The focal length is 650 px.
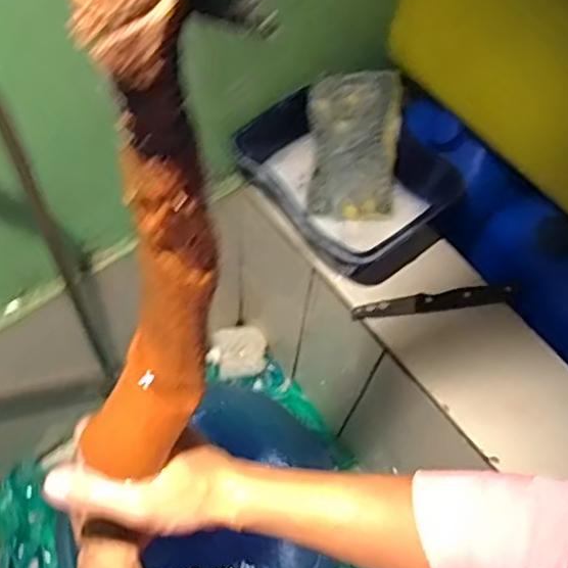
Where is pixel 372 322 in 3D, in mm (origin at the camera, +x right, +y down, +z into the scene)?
(90, 41, 675)

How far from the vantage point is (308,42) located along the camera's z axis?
0.802m

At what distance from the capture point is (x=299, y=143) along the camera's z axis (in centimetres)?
75.4

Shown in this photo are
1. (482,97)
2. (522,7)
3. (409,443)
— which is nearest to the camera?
(522,7)

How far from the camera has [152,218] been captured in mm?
260

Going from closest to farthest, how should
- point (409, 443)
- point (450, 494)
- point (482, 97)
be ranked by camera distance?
point (450, 494) < point (482, 97) < point (409, 443)

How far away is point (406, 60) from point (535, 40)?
15.9 centimetres

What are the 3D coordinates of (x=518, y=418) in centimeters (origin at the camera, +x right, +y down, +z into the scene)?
(23.0, 13.3, 64.5)

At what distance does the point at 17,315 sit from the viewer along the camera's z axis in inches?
26.24

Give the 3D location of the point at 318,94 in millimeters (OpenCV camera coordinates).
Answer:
(35, -196, 696)

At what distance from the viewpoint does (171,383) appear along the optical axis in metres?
0.362

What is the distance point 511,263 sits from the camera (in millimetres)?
1095

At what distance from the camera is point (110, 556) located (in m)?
0.448

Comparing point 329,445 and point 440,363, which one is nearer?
point 440,363

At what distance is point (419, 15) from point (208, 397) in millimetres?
408

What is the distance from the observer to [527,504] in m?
0.371

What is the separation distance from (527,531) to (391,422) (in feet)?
1.903

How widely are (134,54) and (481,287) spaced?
0.561 metres

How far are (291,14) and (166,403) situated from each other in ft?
1.894

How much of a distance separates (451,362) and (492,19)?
1.031 ft

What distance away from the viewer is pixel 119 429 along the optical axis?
0.378 metres

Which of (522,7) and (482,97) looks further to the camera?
(482,97)
